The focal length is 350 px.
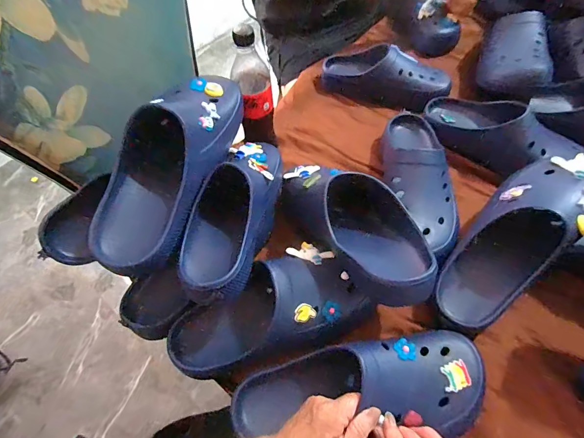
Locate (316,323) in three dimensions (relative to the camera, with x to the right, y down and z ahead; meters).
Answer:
(0.030, 0.129, 0.439)

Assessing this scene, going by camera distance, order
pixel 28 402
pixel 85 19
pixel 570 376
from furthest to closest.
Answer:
1. pixel 28 402
2. pixel 85 19
3. pixel 570 376

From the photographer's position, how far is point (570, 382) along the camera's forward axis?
1.357 feet

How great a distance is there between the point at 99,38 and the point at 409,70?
1.770 feet

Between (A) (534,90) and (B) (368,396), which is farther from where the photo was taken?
(A) (534,90)

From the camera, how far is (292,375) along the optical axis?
436 millimetres

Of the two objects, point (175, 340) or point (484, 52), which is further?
point (484, 52)

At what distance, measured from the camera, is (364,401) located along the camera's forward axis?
0.35 metres

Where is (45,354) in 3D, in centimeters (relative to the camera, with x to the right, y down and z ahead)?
(-73.8, 40.7, 106.1)

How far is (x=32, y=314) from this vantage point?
1.14m

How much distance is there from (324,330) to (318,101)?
497 mm

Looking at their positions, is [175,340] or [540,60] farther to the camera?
[540,60]

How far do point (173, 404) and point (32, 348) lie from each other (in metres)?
0.48

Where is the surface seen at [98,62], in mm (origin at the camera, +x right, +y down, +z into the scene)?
(-288, -234, 528)

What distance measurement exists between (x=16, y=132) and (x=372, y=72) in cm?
60.2

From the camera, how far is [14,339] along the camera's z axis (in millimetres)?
1089

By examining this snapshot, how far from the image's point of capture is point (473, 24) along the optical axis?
92.7cm

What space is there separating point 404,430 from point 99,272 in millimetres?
1109

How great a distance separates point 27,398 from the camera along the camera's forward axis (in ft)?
3.33

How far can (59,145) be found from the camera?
498 millimetres

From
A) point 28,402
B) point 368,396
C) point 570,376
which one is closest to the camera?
point 368,396

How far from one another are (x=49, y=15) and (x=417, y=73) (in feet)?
1.97

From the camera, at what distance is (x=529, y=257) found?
0.43 meters
